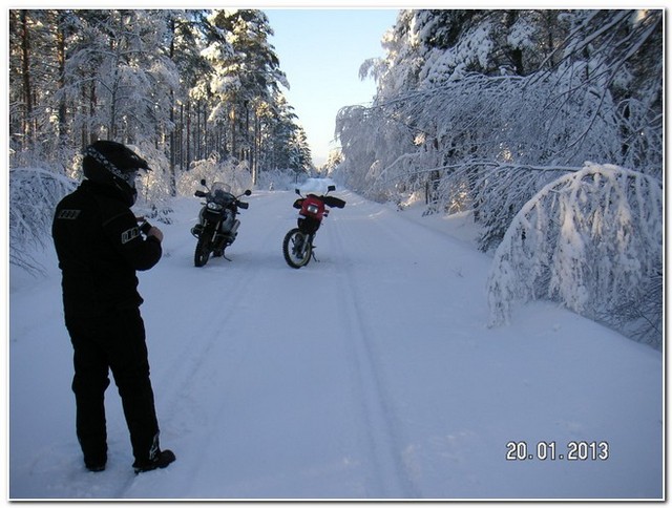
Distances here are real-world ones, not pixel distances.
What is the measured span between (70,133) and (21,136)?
15.0ft

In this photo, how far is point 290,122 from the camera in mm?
65750

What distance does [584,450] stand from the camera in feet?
8.67

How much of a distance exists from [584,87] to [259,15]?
84.4ft

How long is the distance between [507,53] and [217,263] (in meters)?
7.30

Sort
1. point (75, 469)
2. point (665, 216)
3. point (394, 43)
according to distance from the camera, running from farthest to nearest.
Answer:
point (394, 43)
point (665, 216)
point (75, 469)

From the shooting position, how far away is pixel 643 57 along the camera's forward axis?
3205 mm

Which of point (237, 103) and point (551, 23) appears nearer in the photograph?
point (551, 23)

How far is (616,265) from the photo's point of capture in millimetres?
3512

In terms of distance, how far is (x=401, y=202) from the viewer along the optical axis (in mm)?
25156

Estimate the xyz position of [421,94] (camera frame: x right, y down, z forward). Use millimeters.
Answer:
(1185, -2202, 6465)

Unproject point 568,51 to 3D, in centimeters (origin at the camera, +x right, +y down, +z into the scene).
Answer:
(203, -177, 408)

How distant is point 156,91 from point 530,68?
9.72 m

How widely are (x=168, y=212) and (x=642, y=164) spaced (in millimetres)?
13198

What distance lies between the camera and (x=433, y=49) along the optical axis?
10023 millimetres

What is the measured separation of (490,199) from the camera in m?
4.95

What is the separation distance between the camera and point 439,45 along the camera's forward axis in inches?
352

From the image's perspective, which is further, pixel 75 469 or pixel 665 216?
pixel 665 216

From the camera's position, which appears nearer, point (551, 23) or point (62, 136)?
point (551, 23)

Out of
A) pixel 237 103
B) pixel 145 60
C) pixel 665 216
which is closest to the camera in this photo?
pixel 665 216

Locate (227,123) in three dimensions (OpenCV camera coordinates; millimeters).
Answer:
(-9483, -11407, 40750)

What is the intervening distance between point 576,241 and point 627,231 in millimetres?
343

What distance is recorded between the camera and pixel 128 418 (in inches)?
99.5
